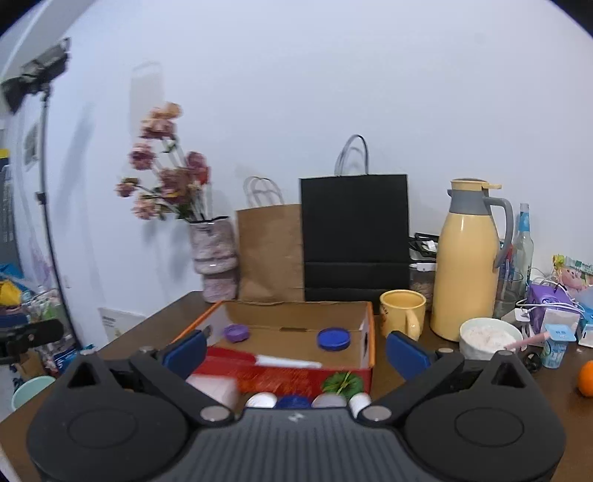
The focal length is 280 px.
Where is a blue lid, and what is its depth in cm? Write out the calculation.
Location: (333, 338)
Edge pixels: (316, 339), (351, 339)
Size in the image = 351 − 316 = 35 px
Real size ≈ 6.7 cm
Depth = focal length × real size ÷ size in the image = 280 × 6.7 ÷ 35 = 53.6 cm
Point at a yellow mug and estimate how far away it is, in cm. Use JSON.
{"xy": [402, 311], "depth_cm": 48.5}
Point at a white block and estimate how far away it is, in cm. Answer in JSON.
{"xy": [213, 386], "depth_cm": 36.4}
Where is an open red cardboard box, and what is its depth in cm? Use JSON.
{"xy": [282, 378], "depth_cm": 36.7}
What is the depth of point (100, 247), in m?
1.058
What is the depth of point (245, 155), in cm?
74.1
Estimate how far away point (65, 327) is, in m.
1.349
